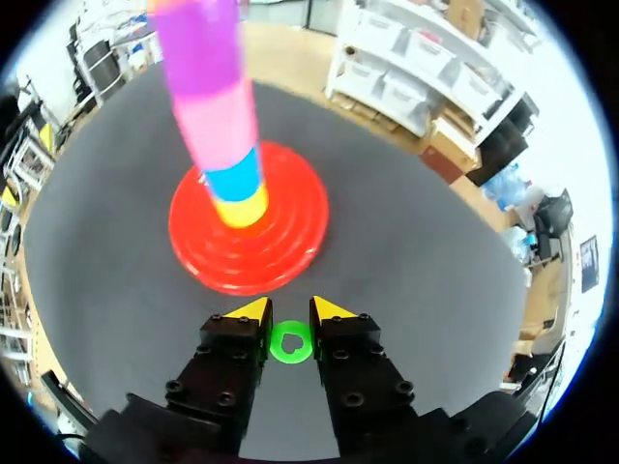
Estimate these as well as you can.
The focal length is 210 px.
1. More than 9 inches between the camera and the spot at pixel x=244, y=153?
nope
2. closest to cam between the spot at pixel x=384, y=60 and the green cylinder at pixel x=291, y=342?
the green cylinder at pixel x=291, y=342
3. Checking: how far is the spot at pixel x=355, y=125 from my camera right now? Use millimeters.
282 millimeters
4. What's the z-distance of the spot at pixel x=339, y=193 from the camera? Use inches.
9.4 inches
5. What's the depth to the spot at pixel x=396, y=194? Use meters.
0.248 meters
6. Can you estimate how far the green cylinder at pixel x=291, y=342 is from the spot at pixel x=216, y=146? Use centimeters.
18.5 centimeters
